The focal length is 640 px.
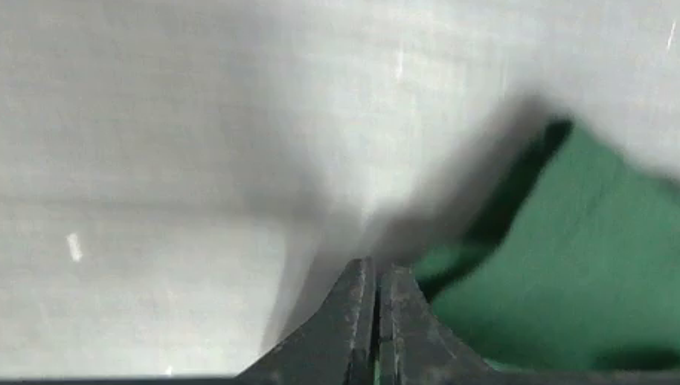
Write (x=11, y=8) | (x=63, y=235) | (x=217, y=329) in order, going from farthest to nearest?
(x=217, y=329) > (x=63, y=235) > (x=11, y=8)

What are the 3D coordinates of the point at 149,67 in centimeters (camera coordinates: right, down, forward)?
(-4.0, -2.7, 14.1)

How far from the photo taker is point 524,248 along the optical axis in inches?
6.95

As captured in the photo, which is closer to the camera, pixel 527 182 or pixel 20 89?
pixel 20 89

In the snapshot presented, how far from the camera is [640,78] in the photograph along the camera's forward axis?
0.179 metres

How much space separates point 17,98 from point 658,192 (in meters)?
0.167

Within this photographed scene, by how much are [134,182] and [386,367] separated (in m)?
0.086

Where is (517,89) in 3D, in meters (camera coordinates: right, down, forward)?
(0.048, -0.027, 0.169)

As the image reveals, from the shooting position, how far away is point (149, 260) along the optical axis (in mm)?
158

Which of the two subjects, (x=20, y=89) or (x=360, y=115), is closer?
(x=20, y=89)

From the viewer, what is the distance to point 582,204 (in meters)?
0.175

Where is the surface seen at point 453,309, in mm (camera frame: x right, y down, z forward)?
(32, 34, 181)

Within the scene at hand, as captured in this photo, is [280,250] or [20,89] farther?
[280,250]

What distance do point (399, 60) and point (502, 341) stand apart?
92mm

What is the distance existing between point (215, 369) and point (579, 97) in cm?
12.5

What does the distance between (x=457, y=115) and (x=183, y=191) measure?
71 millimetres

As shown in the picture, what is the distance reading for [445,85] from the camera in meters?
0.163

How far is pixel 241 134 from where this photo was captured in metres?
0.152

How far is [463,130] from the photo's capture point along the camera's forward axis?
16.9 centimetres

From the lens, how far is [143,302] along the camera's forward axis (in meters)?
0.162

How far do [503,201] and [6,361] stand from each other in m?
0.134

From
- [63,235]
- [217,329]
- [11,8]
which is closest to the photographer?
[11,8]

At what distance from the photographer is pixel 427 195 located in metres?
0.173
